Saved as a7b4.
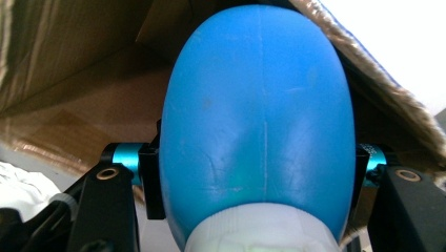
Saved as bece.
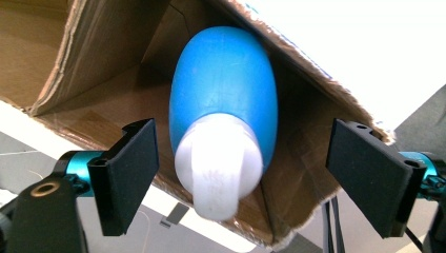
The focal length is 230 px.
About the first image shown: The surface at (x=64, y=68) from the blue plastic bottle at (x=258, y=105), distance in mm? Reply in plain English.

Straight-line distance, the surface at (x=64, y=68) to the blue plastic bottle at (x=258, y=105): 107 millimetres.

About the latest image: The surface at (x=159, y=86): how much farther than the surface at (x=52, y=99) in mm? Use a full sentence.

The difference in camera distance, the surface at (x=159, y=86) minus the surface at (x=52, y=99), is 124 millimetres.

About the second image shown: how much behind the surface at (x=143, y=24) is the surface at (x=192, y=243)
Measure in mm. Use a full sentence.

The surface at (x=192, y=243) sits deeper in the scene than the surface at (x=143, y=24), by 199 millimetres.

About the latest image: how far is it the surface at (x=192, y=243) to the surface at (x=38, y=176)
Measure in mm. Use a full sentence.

A string stretched from the surface at (x=192, y=243) to the surface at (x=38, y=176) would measure 265 millimetres.

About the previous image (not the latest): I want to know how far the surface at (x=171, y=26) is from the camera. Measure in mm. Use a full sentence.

The surface at (x=171, y=26) has a depth from the camera of 217 millimetres.

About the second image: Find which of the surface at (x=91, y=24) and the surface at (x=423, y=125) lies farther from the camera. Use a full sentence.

Measured from the camera, the farther of the surface at (x=91, y=24) and the surface at (x=423, y=125) is the surface at (x=423, y=125).

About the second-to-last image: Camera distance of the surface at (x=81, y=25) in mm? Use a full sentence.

The surface at (x=81, y=25) has a depth from the camera of 109 millimetres.

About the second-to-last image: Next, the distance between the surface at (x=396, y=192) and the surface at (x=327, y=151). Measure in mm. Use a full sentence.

The distance from the surface at (x=396, y=192) to the surface at (x=327, y=151) is 23 millimetres.

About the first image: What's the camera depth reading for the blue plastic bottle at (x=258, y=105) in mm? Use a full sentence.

The camera is separated from the blue plastic bottle at (x=258, y=105) by 64 millimetres.

